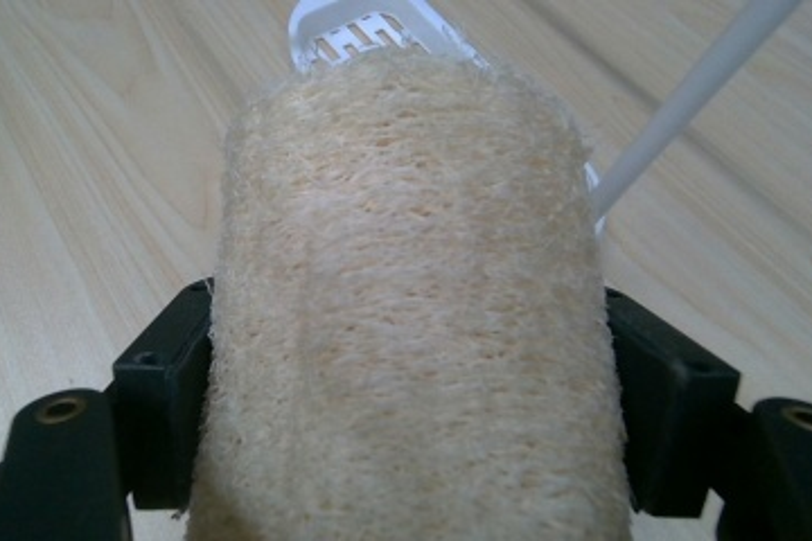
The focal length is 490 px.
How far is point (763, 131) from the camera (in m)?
0.220
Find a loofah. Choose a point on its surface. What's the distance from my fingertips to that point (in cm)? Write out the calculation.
Where the fingertips would meet: at (387, 298), depth ~ 11.2 cm
Loofah: at (409, 314), depth ~ 6.2 cm
Forward = object depth - fingertip depth = 6.2 - 11.2 = -5.0 cm
Right of the fingertips ~ -0.1 cm
Down from the fingertips ~ -0.1 cm
Straight-line distance = sqrt(forward**2 + right**2 + down**2) = sqrt((-5.0)**2 + (-0.1)**2 + (-0.1)**2) = 5.0 cm
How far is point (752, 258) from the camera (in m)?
0.194
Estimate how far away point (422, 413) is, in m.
0.060
